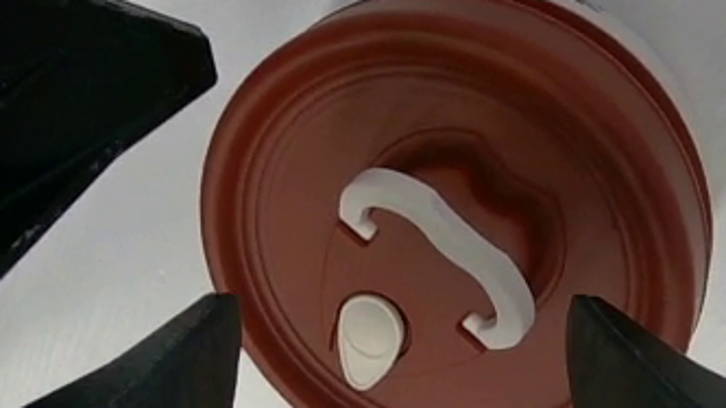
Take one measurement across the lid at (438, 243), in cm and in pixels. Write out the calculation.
True span ≈ 11.6 cm
Opposite edges: (296, 407), (615, 41)
Span in pixels = sqrt((615 - 296)^2 + (407 - 41)^2) = 486 px
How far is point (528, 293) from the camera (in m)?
0.164
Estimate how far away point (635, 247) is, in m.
0.166
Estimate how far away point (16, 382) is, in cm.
33.9
